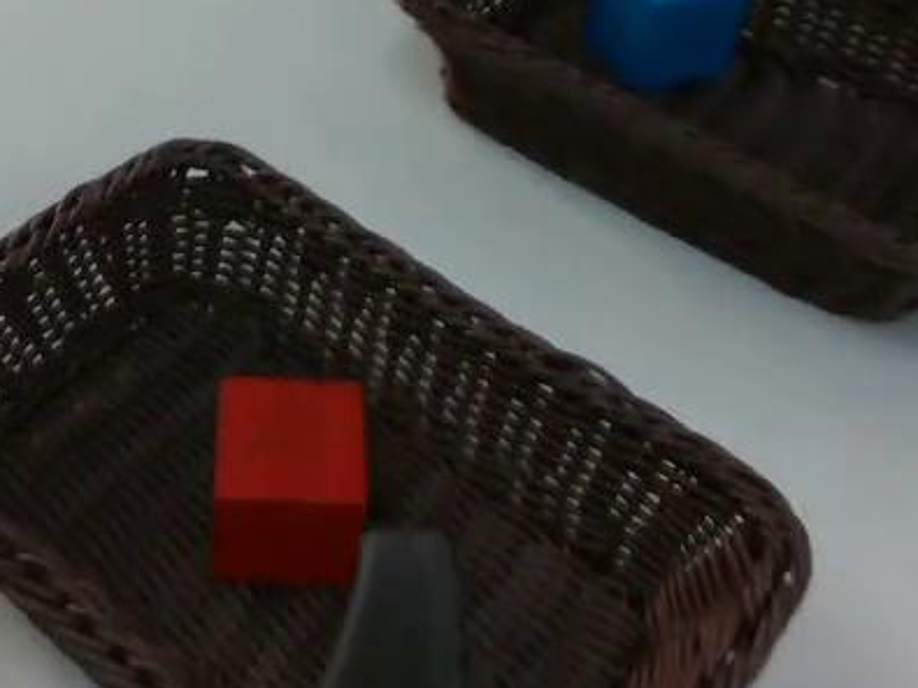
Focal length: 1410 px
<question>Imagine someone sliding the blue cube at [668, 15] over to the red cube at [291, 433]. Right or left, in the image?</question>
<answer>left</answer>
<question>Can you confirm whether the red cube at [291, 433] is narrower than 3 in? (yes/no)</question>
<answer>yes</answer>
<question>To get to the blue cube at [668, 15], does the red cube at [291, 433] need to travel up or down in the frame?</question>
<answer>up</answer>
